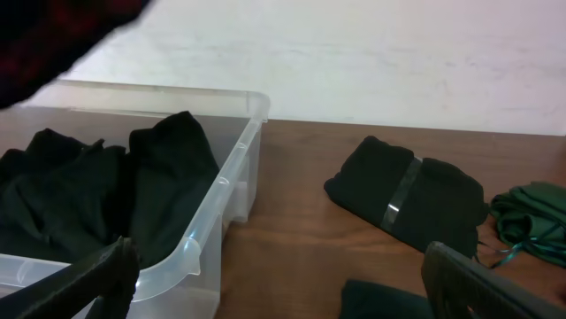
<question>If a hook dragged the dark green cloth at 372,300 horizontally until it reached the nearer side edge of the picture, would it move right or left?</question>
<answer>right</answer>
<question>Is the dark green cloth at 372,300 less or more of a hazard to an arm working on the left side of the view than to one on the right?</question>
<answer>less</answer>
